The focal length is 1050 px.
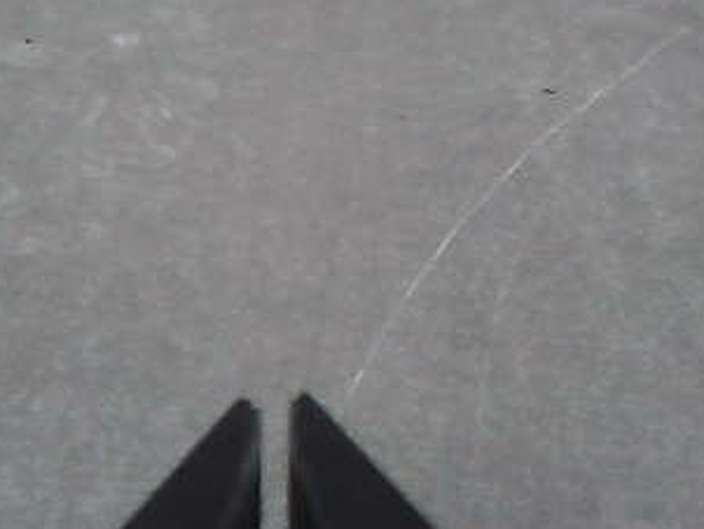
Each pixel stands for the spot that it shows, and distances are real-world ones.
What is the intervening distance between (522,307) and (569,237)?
0.159ft

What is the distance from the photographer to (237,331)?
1.025ft

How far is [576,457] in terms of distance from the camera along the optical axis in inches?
11.67

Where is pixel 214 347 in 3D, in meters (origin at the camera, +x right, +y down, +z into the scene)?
(-0.040, 0.024, 0.305)

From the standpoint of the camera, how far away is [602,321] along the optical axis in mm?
344

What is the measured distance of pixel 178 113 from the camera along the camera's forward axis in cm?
40.5

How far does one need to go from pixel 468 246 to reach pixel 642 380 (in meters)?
0.073

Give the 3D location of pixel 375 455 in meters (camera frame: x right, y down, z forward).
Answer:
(0.006, 0.050, 0.283)

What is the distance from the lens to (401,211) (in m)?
0.376

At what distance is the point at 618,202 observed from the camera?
1.321ft

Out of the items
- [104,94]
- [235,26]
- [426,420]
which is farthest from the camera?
[235,26]

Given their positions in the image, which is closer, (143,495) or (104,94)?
(143,495)

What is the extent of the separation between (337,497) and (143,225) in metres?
0.258

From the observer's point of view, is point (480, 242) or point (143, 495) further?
point (480, 242)

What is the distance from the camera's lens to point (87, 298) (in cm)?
31.3

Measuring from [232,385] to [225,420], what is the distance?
17.9 cm

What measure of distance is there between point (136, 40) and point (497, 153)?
0.162 m

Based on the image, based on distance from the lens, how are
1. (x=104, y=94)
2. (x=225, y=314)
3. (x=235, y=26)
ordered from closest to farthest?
(x=225, y=314) → (x=104, y=94) → (x=235, y=26)

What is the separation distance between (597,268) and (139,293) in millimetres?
156

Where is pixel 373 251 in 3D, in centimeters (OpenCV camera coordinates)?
(0.7, -0.4, 35.4)

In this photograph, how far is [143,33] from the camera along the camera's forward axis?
453 mm

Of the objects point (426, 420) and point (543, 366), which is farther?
point (543, 366)

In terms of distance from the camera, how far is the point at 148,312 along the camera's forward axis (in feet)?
1.025
